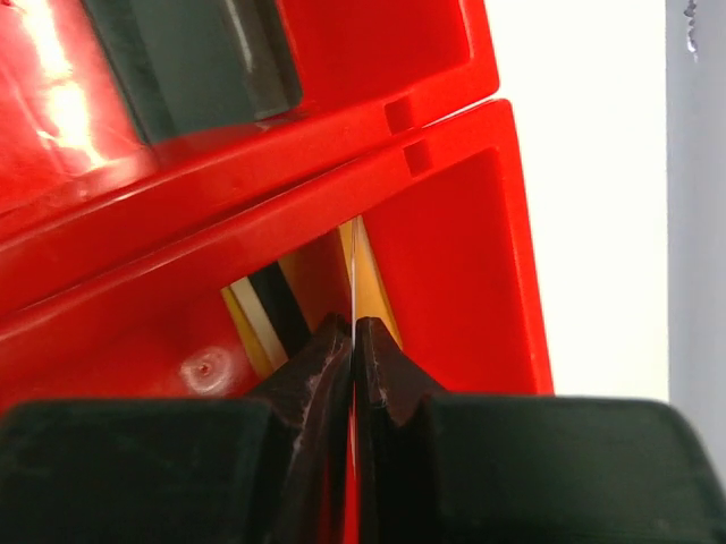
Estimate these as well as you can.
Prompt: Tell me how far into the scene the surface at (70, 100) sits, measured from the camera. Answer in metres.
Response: 0.122 metres

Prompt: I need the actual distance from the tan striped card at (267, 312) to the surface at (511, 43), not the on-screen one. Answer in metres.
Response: 0.179 metres

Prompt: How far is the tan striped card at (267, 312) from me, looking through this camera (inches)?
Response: 6.4 inches

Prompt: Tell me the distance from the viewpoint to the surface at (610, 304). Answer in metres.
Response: 0.320 metres

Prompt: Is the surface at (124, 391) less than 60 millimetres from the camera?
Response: no

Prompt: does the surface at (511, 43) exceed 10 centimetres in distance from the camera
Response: yes

